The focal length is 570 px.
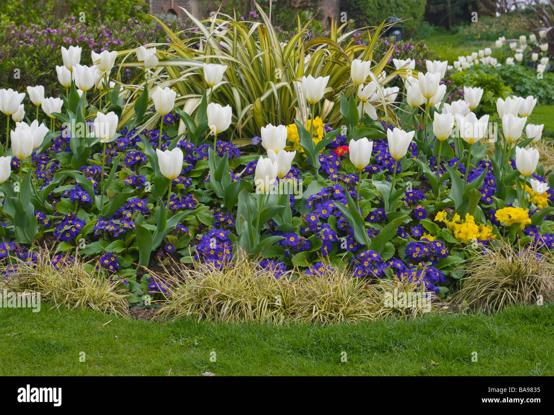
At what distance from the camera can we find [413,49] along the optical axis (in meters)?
8.34

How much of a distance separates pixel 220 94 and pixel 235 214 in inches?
64.2

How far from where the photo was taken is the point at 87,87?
4513 millimetres

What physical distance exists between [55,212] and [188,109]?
56.2 inches

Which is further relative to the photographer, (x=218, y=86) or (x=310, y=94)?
(x=218, y=86)

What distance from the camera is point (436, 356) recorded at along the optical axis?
305 cm

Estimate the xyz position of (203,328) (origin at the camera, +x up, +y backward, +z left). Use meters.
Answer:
(-0.71, -3.32, 0.43)

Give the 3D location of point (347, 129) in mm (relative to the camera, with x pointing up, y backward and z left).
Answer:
(686, -5021, -621)

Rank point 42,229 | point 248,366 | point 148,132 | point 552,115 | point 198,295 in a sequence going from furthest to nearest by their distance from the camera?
point 552,115 > point 148,132 > point 42,229 > point 198,295 > point 248,366

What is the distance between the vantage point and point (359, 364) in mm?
2993

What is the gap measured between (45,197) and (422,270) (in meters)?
2.84

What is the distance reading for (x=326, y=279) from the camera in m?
3.55

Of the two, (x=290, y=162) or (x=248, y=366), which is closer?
(x=248, y=366)

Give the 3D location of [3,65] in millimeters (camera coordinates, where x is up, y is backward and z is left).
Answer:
(1517, -6092, 2927)

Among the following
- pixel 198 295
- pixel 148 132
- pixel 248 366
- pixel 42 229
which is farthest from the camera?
pixel 148 132

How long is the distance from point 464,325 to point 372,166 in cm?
186

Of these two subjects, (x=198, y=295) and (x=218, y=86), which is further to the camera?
(x=218, y=86)

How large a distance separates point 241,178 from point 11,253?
1.75 metres

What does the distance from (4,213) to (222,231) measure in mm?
1567

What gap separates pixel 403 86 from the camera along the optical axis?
671 centimetres

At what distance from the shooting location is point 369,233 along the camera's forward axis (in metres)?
3.94

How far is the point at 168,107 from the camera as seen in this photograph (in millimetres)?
4179

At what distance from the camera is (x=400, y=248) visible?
158 inches
